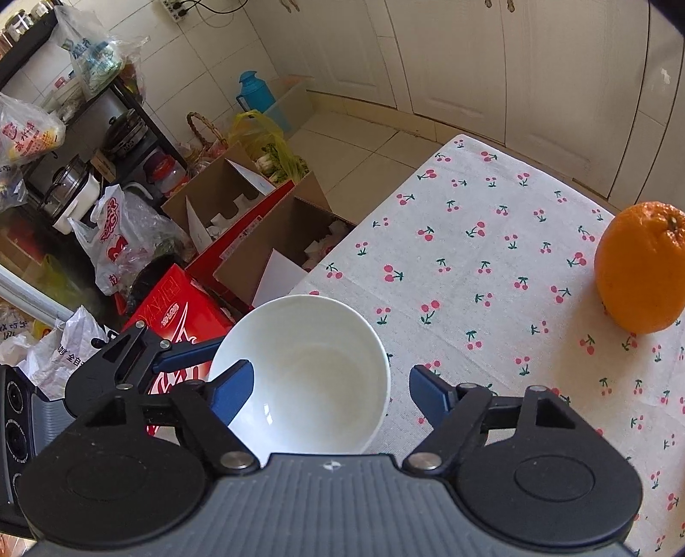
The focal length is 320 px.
closer to viewer the spot at (378,122) vs the spot at (394,430): the spot at (394,430)
viewer distance to the spot at (310,84): 131.2 cm
the spot at (495,377) distance from lens: 18.1 cm
the spot at (403,364) camera distance: 20.4 cm
the spot at (368,319) camera distance: 22.7 cm
